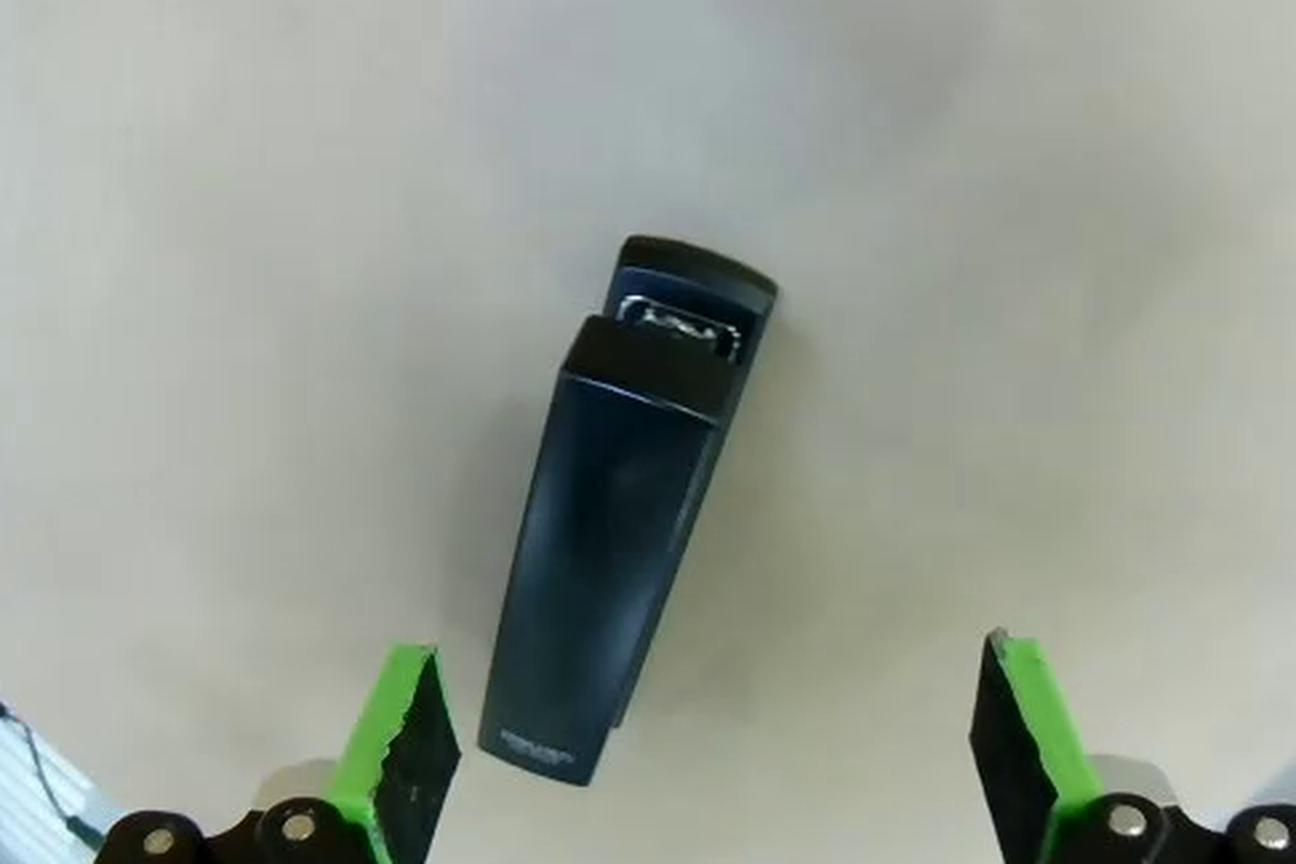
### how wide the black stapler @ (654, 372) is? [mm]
That'd be about 27 millimetres.

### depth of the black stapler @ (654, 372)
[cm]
The black stapler @ (654, 372) sits about 15.1 centimetres away.

